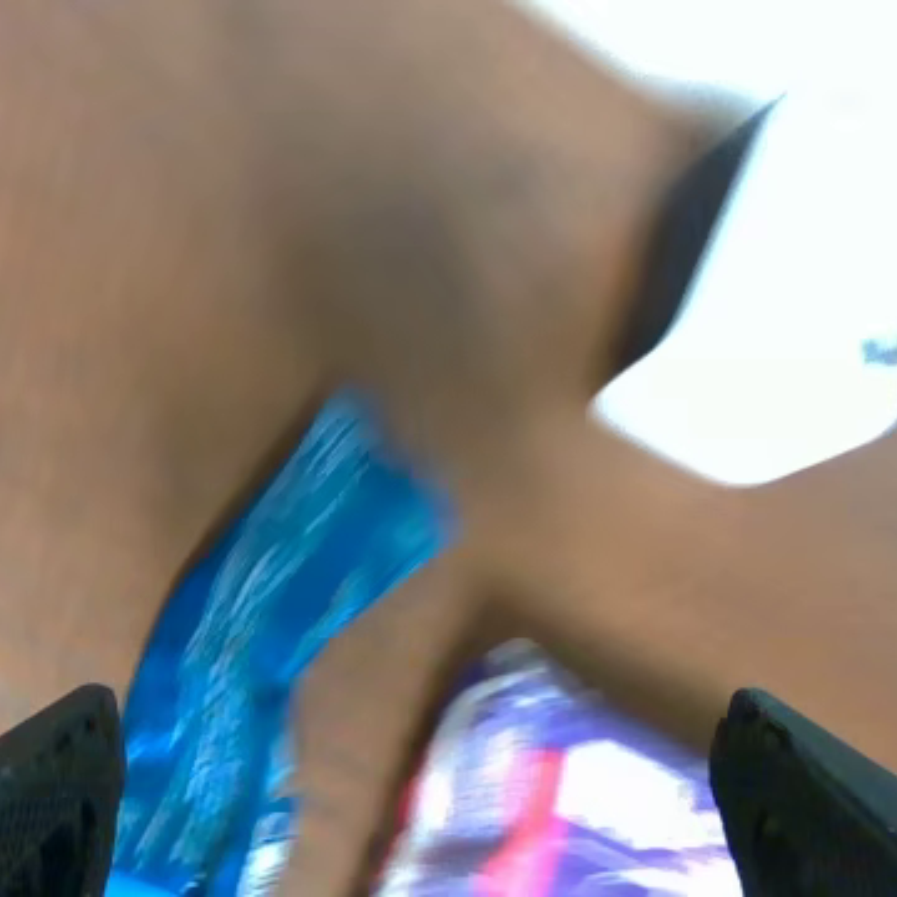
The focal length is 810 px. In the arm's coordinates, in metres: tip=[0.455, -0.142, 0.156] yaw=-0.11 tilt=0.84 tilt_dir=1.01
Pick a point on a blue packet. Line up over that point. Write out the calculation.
Blue packet: at (340, 531)
Spot straight below the gripper: (159, 698)
Offset right in the image ≈ 0.055 m
Offset up in the image ≈ 0.055 m
Image right, in the arm's axes = (cos(yaw), sin(yaw)) = (cos(-0.11), sin(-0.11)) = (0.994, -0.110)
Image up, in the arm's axes = (-sin(yaw), cos(yaw)) = (0.110, 0.994)
Move = offset right × image right + offset up × image up = 0.055 × (0.994, -0.110) + 0.055 × (0.110, 0.994) = (0.061, 0.049) m
New position = tip + move = (0.455, -0.142) + (0.061, 0.049) = (0.516, -0.093) m
Length of the move = √(0.061² + 0.049²) = 0.078 m
Lined up already (within 0.02 m)? 0.078 ≥ 0.02, so no
